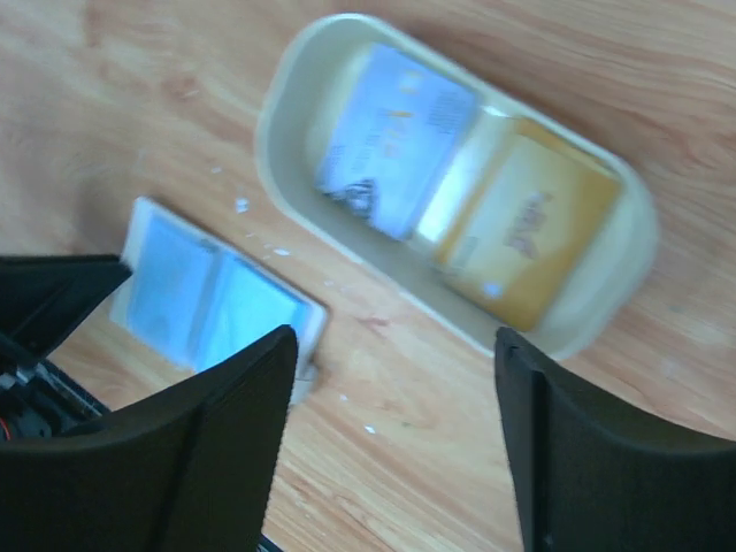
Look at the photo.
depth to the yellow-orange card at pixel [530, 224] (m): 0.242
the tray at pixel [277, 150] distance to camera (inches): 10.4
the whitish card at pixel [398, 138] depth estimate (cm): 25.9
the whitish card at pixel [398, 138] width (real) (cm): 6.6
